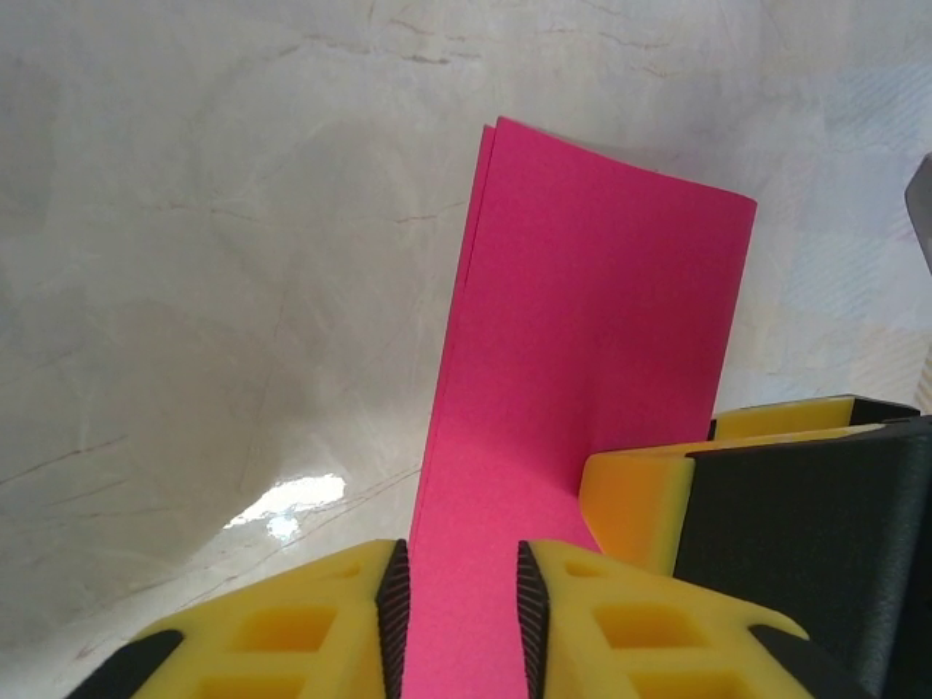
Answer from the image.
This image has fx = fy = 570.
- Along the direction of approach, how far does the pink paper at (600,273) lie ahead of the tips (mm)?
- 68 millimetres
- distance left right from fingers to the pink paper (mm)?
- 35 millimetres to the right
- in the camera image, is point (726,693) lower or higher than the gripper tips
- lower
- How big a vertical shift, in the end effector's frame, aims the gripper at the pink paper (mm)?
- 28 millimetres up
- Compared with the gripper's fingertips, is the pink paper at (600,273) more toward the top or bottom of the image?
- top
